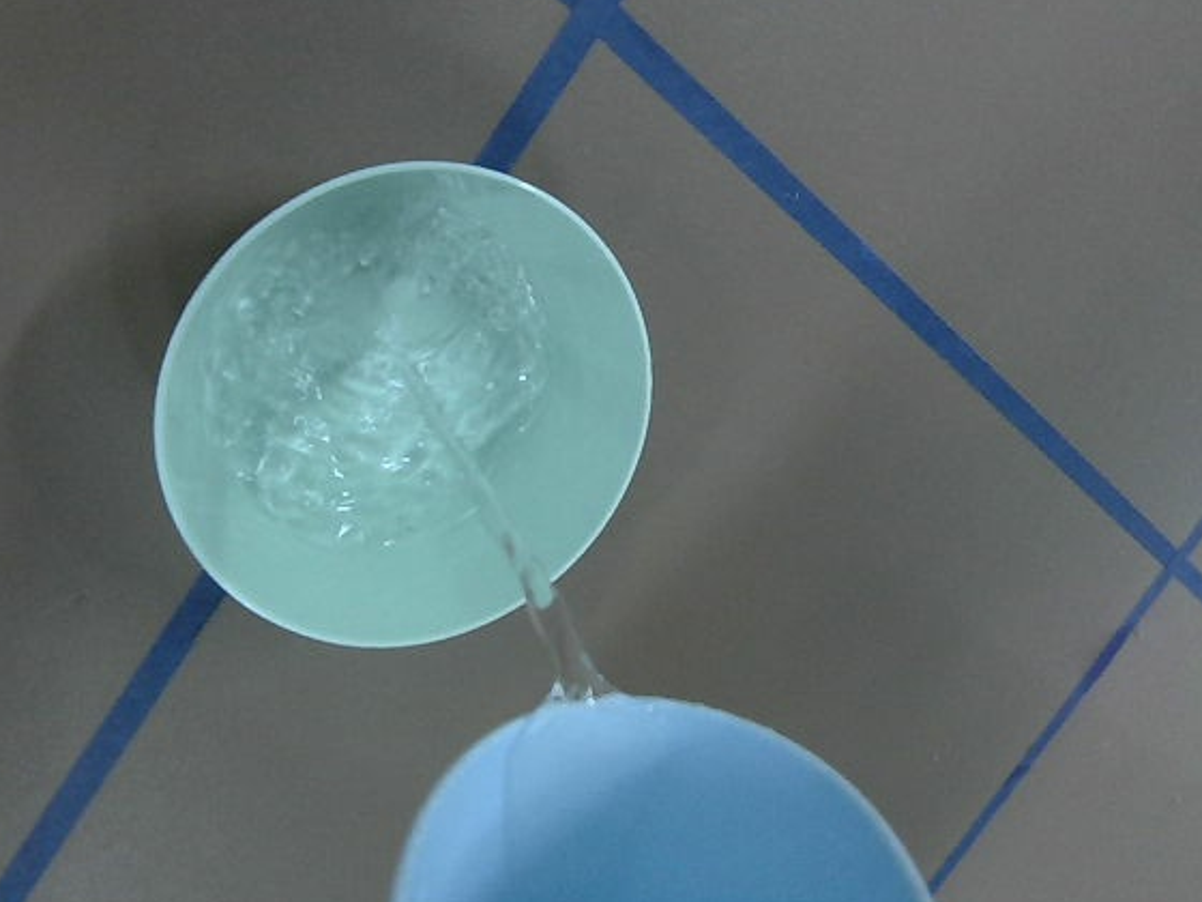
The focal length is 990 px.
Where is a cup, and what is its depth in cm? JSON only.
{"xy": [443, 278], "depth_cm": 26.3}
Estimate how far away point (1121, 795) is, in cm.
49.9
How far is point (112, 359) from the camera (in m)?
0.24
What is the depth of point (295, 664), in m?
0.29
